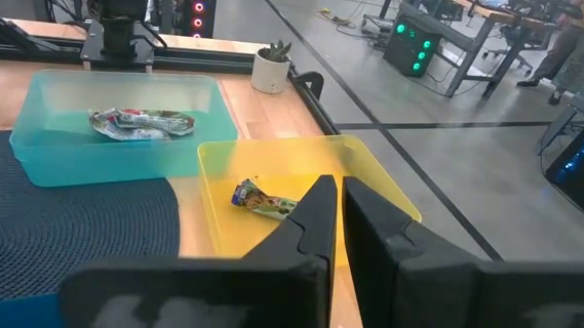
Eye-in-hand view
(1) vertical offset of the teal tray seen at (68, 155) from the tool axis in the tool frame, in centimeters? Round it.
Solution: It's 9 centimeters down.
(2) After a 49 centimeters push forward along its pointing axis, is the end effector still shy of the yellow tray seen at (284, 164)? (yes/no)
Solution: no
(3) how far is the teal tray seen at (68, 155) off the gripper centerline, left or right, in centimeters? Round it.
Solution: That's 28 centimeters left.
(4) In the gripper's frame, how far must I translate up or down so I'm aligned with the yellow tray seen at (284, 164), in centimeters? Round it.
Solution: Go 16 centimeters down.
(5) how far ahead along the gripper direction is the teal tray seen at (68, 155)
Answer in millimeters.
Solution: 250 millimeters along the approach axis.
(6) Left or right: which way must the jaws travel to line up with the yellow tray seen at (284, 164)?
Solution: Confirmed: left.
